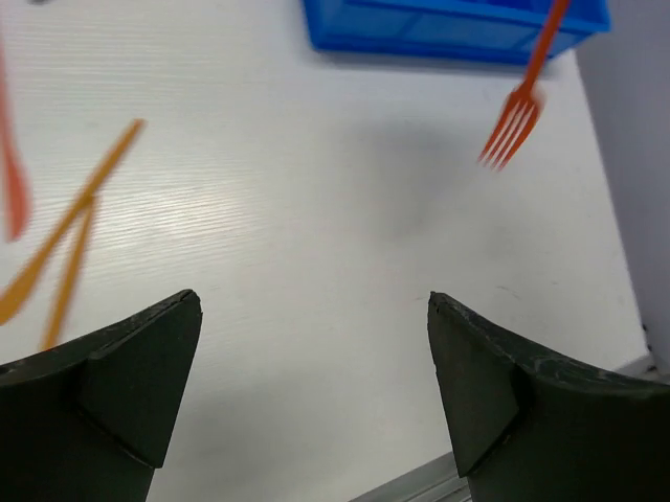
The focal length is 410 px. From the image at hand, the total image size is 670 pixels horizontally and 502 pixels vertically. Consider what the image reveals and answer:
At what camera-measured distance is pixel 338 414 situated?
364mm

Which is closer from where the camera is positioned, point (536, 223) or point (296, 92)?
point (296, 92)

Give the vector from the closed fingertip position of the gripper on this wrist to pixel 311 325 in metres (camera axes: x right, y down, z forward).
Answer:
(-0.008, 0.046, 0.213)

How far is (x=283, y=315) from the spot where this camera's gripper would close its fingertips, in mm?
210

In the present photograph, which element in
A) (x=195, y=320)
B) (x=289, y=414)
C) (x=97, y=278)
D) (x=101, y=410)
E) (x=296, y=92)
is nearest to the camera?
(x=101, y=410)

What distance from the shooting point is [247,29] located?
0.37 metres

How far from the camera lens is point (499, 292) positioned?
0.46m

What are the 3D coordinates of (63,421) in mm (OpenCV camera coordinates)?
(-48, 31, 74)

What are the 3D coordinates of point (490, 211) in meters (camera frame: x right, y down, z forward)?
(0.185, -0.049, 0.464)

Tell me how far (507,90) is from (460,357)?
0.48 m

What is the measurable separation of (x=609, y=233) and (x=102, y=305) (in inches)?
23.76

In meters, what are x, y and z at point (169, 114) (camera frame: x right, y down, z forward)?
(-0.129, -0.115, 0.333)

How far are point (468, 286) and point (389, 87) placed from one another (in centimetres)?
22.5

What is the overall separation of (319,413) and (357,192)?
205 millimetres

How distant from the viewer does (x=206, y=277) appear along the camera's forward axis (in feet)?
1.09

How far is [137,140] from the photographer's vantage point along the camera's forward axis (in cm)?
32.1

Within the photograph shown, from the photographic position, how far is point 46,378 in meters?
0.07

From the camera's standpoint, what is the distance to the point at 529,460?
0.240 ft

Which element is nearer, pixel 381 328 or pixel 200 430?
pixel 200 430

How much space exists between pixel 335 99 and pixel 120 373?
357mm

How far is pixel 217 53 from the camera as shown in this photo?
35.5 cm

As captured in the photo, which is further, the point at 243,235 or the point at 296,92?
the point at 296,92

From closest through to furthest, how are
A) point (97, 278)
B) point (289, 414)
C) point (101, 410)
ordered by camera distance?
1. point (101, 410)
2. point (97, 278)
3. point (289, 414)

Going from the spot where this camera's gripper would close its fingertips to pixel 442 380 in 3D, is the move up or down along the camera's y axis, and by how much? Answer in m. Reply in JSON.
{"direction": "down", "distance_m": 0.023}

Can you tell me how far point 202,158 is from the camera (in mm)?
341

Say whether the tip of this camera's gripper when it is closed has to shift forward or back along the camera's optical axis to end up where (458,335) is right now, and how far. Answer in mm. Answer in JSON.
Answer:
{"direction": "back", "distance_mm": 37}

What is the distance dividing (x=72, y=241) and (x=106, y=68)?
0.453 feet
